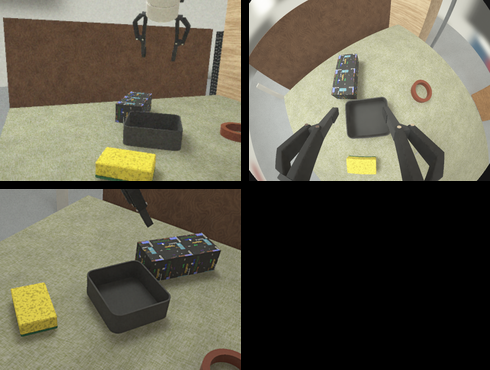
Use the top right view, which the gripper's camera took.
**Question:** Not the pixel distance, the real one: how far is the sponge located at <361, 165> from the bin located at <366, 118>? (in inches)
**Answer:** About 7.6 in.

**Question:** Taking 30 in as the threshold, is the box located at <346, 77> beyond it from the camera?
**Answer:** No.

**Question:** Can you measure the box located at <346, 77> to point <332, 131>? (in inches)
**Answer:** About 9.4 in.

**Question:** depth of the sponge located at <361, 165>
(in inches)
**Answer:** About 10.1 in.

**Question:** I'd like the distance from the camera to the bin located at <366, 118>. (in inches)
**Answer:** About 13.7 in.

